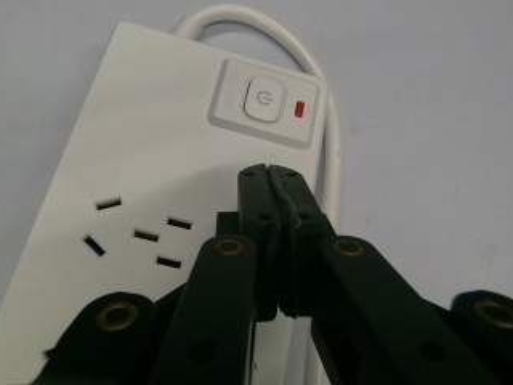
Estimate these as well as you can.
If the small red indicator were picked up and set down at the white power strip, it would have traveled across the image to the left.
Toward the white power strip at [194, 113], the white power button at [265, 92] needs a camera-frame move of 2.5 centimetres left, 0.9 centimetres down and 0.5 centimetres back.
